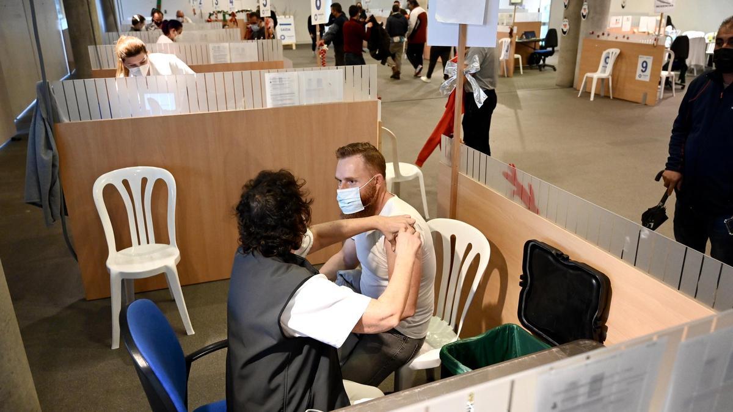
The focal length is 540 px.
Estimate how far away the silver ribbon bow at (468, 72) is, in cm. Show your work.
Endpoints: (477, 55), (477, 107)
Actual span ≈ 27.7 cm
Apparent span = 107 - 55 = 52 px
Depth = focal length × actual span / apparent span = 540 × 27.7 / 52 = 287.7 cm
